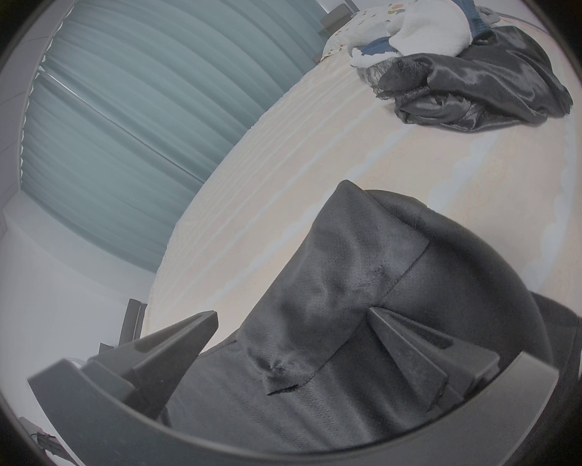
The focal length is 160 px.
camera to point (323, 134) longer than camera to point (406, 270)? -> yes
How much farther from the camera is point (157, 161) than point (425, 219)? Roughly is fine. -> around 980 mm
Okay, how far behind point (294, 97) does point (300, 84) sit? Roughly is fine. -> around 98 mm
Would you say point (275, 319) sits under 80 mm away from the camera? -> no
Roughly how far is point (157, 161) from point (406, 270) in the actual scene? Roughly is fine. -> around 1641 mm
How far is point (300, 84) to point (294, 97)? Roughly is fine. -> around 210 mm
